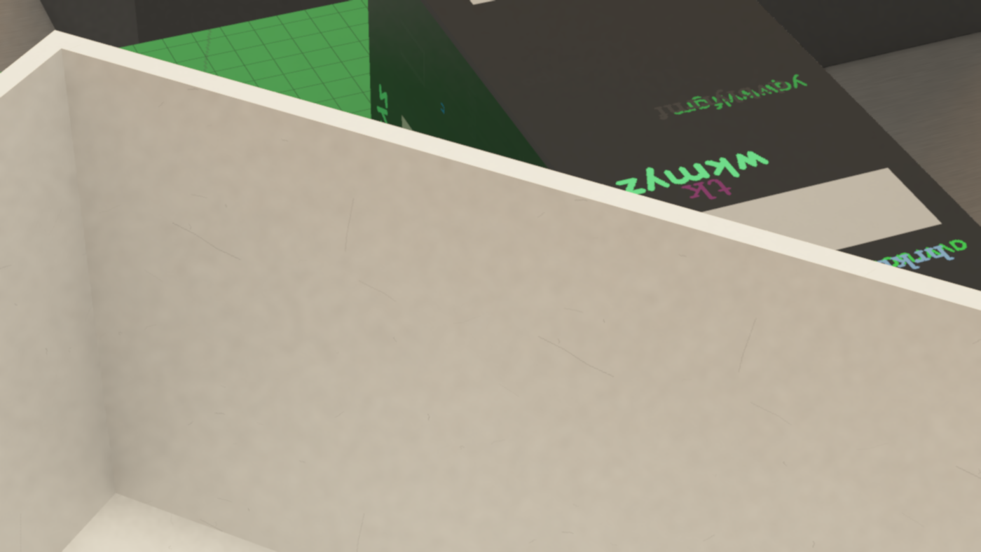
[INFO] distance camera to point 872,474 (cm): 40.9
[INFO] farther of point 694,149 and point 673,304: point 694,149
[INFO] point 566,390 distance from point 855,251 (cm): 8.0
